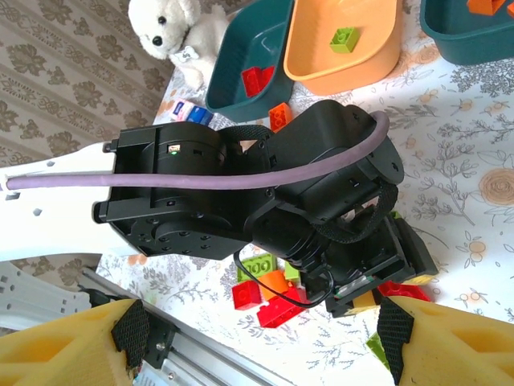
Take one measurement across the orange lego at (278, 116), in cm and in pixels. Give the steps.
Actual span ≈ 3.9 cm
Opposite edges: (270, 123), (289, 108)
Apparent span = √((289 − 270)² + (123 − 108)²) = 24 px
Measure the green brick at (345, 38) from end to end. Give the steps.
Actual span ≈ 4.0 cm
Opposite edges: (339, 52), (351, 27)
Apparent span = √((351 − 339)² + (52 − 27)²) = 28 px
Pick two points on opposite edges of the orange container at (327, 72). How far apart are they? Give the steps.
Actual span ≈ 16.6 cm
Opposite edges: (287, 47), (400, 47)
Apparent span = 400 − 287 = 113 px
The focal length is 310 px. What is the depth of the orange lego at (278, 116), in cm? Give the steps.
Distance from the camera = focal length × actual span ÷ apparent span = 310 × 3.9 ÷ 24 = 50.4 cm
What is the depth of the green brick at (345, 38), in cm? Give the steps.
Distance from the camera = focal length × actual span ÷ apparent span = 310 × 4.0 ÷ 28 = 44.3 cm
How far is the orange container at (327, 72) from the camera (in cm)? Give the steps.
Distance from the camera = focal length × actual span ÷ apparent span = 310 × 16.6 ÷ 113 = 45.5 cm
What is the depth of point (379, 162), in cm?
17.3
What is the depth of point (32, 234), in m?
0.18
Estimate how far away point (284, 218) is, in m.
0.22
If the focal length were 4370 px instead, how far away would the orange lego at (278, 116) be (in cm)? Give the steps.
Distance from the camera = focal length × actual span ÷ apparent span = 4370 × 3.9 ÷ 24 = 710.1 cm
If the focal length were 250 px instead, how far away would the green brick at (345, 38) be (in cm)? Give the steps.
Distance from the camera = focal length × actual span ÷ apparent span = 250 × 4.0 ÷ 28 = 35.7 cm
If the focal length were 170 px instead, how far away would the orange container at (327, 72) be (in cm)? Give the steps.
Distance from the camera = focal length × actual span ÷ apparent span = 170 × 16.6 ÷ 113 = 25.0 cm
